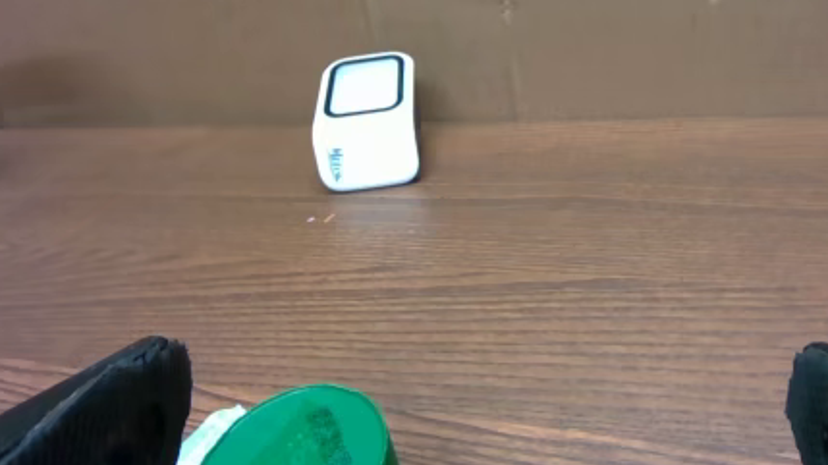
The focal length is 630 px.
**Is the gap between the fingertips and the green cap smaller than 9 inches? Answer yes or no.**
yes

